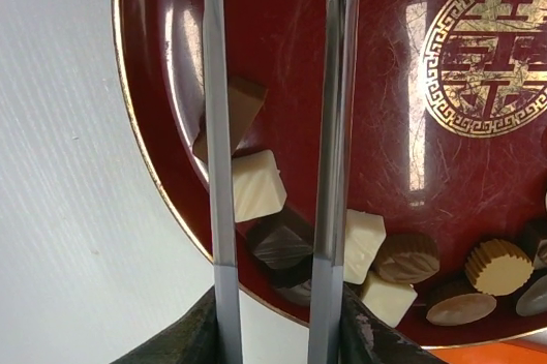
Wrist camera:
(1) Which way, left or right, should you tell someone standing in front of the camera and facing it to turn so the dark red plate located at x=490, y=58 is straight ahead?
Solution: left
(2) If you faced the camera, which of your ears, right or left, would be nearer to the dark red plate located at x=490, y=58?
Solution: left
